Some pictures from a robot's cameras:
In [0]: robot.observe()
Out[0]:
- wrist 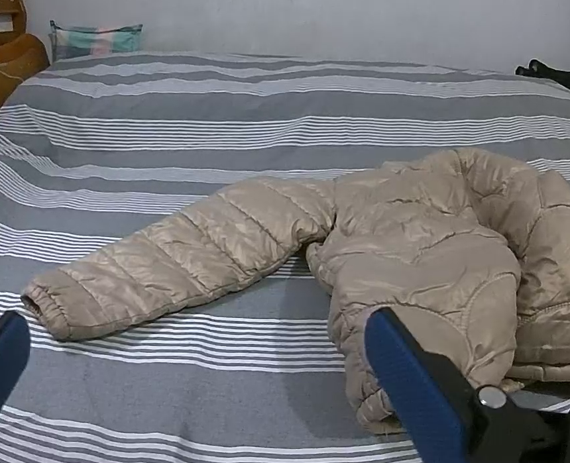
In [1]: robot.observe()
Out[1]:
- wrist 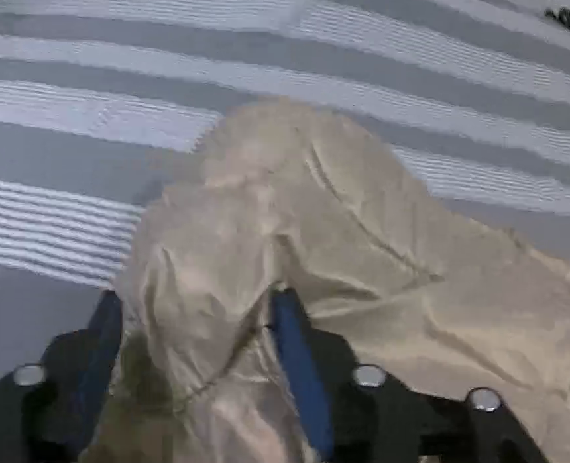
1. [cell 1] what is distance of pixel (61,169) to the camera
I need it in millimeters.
It's roughly 321 millimeters from the lens.
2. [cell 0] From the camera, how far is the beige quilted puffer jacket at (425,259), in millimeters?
I'd estimate 335 millimeters.
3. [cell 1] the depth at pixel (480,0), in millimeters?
Looks like 821 millimeters.
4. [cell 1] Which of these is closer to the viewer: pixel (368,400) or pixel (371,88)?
It looks like pixel (368,400) is nearer.
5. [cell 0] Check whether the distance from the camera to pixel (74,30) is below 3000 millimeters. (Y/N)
Y.
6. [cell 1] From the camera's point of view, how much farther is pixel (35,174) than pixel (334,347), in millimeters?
About 214 millimeters further away.
